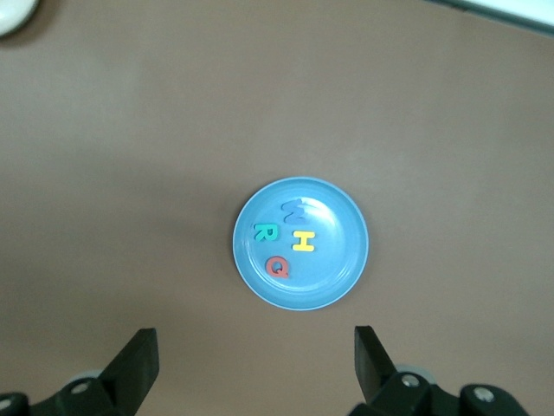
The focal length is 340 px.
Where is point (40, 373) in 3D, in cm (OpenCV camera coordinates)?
(-39.5, 27.2, 55.0)

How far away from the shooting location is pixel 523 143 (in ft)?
1.586

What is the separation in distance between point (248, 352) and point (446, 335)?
306 mm

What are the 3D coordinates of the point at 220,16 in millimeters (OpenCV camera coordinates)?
(-87, -287, 493)

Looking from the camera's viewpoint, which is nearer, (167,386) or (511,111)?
(511,111)

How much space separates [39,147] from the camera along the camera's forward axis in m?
0.523

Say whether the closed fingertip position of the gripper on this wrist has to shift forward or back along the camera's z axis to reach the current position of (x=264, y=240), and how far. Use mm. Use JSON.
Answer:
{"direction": "forward", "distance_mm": 346}

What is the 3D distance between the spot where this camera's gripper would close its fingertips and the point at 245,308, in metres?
0.374

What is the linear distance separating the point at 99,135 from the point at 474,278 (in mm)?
613

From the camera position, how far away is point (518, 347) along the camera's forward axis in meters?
0.504

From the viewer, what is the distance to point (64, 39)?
1.667ft

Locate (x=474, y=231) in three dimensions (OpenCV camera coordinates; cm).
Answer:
(29.2, 3.3, 49.6)

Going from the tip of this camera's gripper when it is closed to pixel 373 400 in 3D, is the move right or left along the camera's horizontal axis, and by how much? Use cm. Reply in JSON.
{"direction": "right", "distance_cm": 3.7}

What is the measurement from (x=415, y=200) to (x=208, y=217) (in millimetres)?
315

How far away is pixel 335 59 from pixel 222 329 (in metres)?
0.447

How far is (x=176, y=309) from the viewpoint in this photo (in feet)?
1.738

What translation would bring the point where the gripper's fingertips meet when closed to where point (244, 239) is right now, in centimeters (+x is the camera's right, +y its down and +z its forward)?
(-4.1, -1.4, 34.1)

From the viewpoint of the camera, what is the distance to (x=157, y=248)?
0.524 metres

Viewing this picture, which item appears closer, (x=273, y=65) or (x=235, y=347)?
(x=273, y=65)

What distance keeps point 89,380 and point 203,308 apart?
436mm

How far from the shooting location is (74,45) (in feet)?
1.667

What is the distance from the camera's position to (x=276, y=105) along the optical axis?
0.499 meters

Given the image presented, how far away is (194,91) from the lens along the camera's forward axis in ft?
1.652

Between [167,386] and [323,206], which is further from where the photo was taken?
[167,386]

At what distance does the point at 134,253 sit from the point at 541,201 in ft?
2.036
